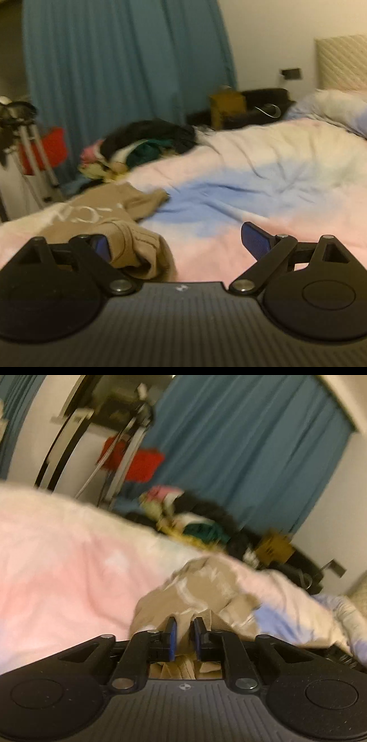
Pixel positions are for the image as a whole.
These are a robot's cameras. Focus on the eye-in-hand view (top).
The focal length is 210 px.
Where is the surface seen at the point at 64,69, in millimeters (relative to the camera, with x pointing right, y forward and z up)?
(-858, 1157, 807)

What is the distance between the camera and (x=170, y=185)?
0.500m

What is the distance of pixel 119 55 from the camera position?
129.8 cm

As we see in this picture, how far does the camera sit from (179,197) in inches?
17.41

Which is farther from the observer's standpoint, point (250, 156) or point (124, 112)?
point (124, 112)

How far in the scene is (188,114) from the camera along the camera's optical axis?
1666 millimetres

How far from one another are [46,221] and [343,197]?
2.204 feet

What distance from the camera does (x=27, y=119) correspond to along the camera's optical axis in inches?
32.61

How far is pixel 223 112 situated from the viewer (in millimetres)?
1524

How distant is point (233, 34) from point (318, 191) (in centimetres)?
182.6

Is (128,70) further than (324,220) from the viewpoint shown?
Yes

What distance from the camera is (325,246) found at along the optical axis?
0.073m

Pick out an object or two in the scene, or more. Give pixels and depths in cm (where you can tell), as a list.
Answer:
- bed (278, 184): 39.6 cm
- teal curtain (123, 70): 134.8 cm
- tripod (27, 152): 80.5 cm
- quilted headboard (360, 62)
- matching pillow (349, 113): 56.3 cm
- tan garment (111, 223)

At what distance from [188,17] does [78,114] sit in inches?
48.92

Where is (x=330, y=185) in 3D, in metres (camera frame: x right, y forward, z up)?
(0.298, 0.351, -0.008)

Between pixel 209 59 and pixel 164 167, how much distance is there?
59.06 inches

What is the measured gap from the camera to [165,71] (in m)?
1.448

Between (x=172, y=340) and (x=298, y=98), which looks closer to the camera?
(x=172, y=340)
